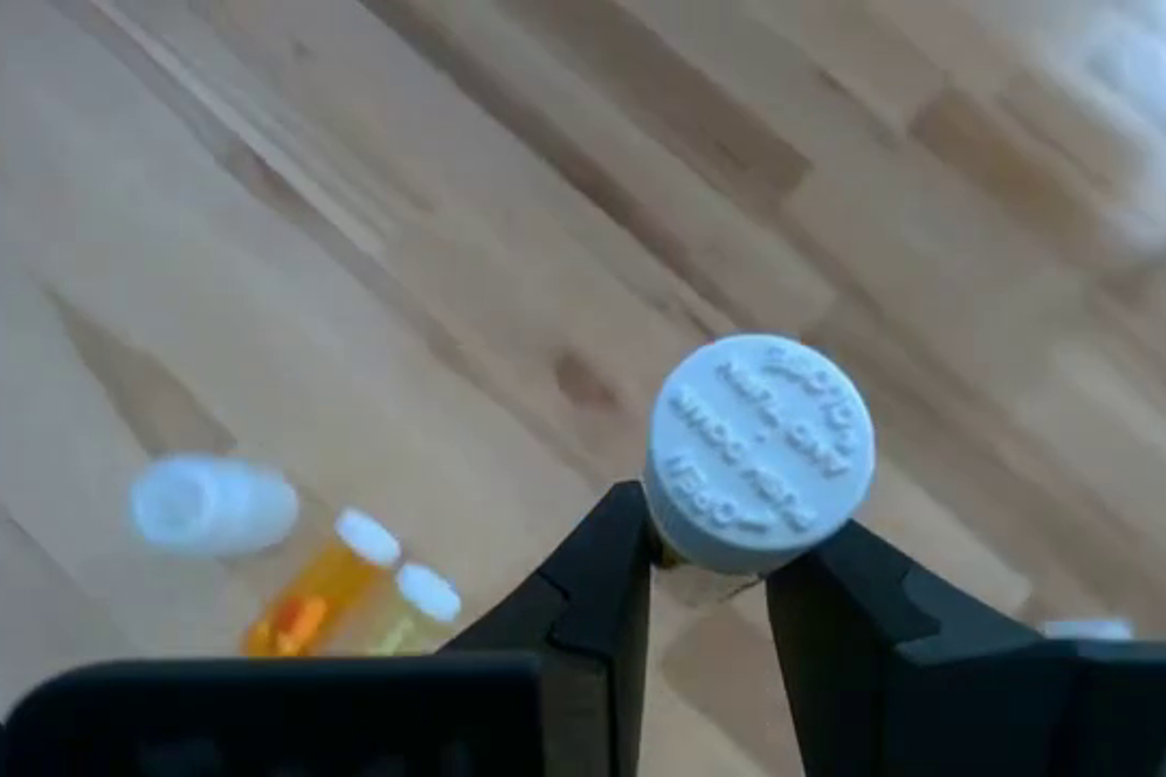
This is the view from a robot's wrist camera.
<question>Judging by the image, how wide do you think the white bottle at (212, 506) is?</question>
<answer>around 1.3 in</answer>
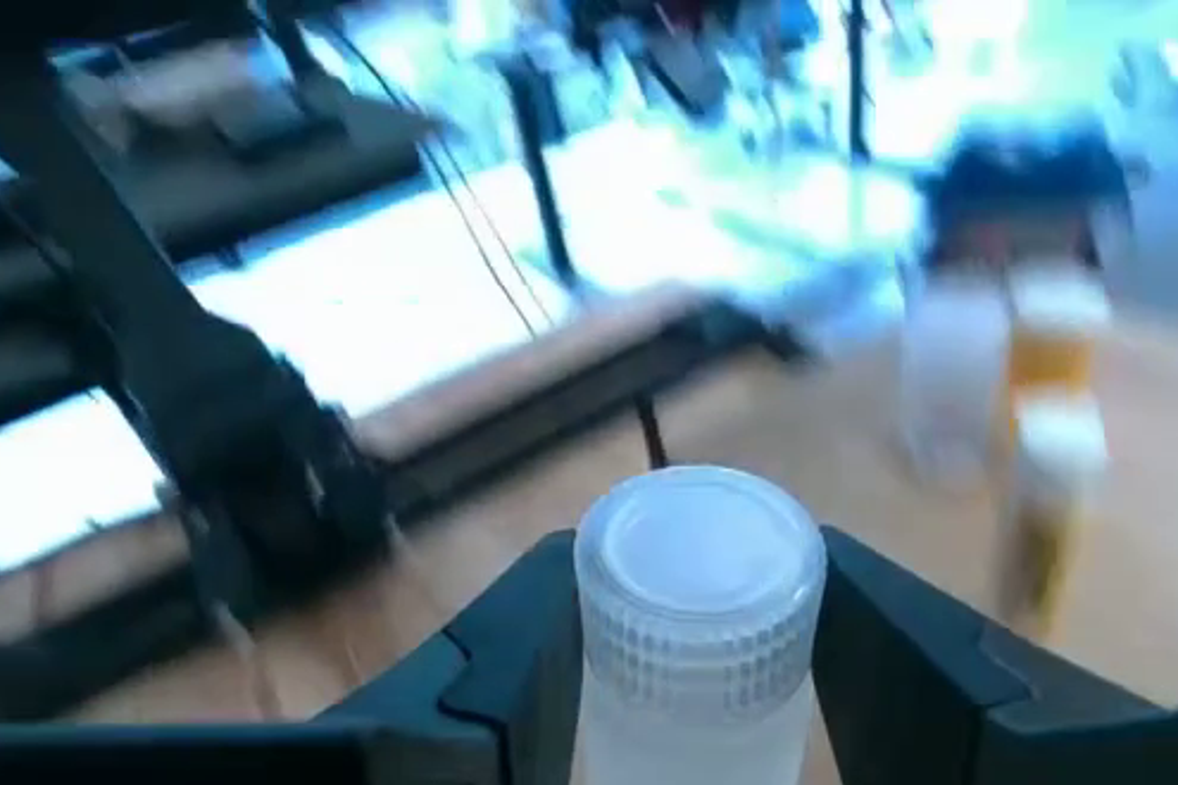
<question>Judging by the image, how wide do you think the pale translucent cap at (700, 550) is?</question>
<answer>around 1.1 in</answer>
